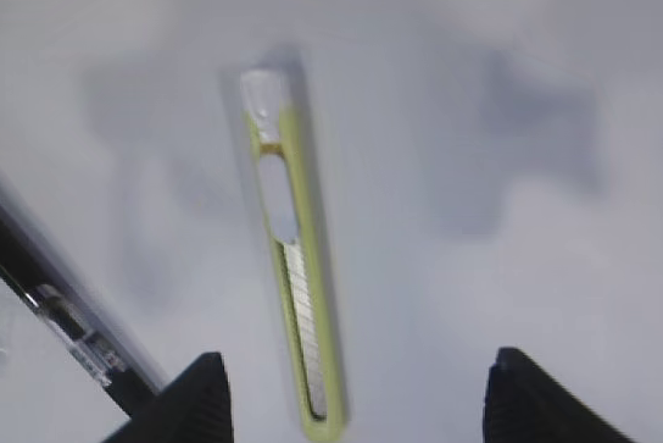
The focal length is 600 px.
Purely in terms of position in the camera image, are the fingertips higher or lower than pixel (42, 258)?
The fingertips are lower in the camera image.
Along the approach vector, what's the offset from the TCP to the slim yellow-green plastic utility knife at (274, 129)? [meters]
0.080 m ahead.
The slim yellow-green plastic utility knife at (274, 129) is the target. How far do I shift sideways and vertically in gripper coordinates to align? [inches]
You'd move 0.9 in to the left and 1.2 in up.
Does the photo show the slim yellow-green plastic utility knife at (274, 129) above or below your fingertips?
In the photo, the slim yellow-green plastic utility knife at (274, 129) is above the fingertips.
